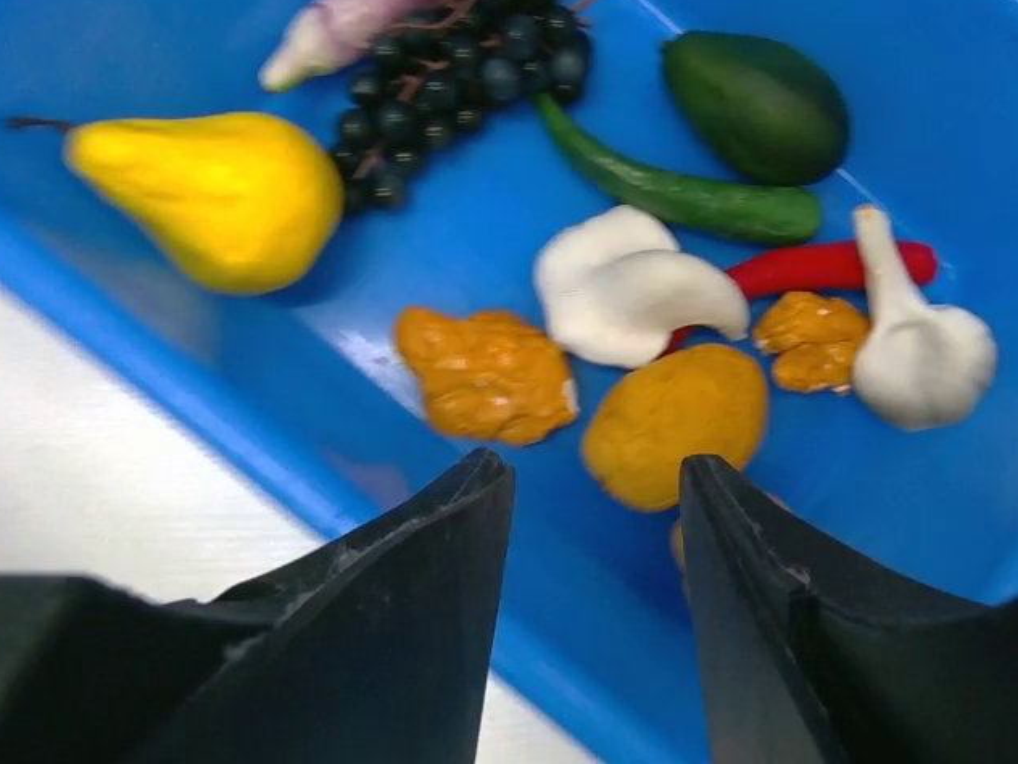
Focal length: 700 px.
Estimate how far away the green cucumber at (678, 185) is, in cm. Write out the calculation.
Actual size ≈ 13.2 cm
Endpoints: (553, 139), (813, 234)
Size in the image = √((813 - 553)² + (234 - 139)²) = 277 px
Distance from the camera = focal length × actual size / size in the image = 700 × 13.2 / 277 = 33.4 cm
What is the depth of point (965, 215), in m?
0.34
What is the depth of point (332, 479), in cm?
20.4
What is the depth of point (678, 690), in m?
0.25
